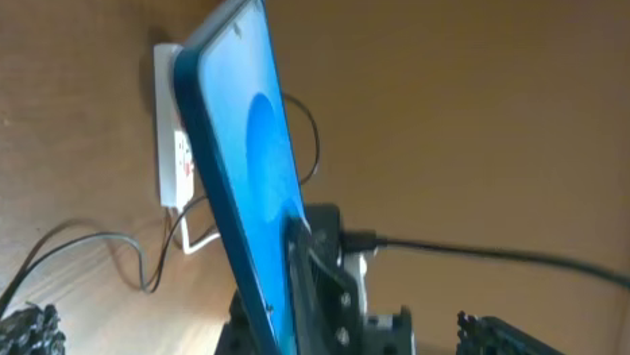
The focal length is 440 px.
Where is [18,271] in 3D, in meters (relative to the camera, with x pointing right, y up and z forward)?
(-0.233, -0.074, 0.320)

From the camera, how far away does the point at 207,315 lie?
0.773m

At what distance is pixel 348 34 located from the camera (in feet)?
2.848

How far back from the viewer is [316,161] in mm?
931

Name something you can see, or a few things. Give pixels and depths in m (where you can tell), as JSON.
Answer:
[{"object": "thin black cable", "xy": [81, 240]}, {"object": "socket", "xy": [170, 127], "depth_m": 0.531}, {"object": "phone", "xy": [244, 180], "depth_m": 0.120}]

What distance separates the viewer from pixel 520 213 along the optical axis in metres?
0.886

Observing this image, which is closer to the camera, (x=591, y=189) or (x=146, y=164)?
(x=146, y=164)

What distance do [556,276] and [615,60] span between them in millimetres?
409

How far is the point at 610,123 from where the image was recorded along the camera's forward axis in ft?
2.713

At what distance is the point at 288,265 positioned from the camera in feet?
0.554

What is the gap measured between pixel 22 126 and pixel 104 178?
12.0 centimetres

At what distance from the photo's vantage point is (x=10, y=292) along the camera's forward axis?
0.312 m

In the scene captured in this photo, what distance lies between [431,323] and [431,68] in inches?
21.02

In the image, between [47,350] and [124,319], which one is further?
[124,319]

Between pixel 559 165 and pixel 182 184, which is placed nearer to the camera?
pixel 182 184

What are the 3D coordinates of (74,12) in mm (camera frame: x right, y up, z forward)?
(-211, 145, 365)

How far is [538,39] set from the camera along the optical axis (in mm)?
817

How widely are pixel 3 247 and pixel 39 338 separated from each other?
0.288 metres
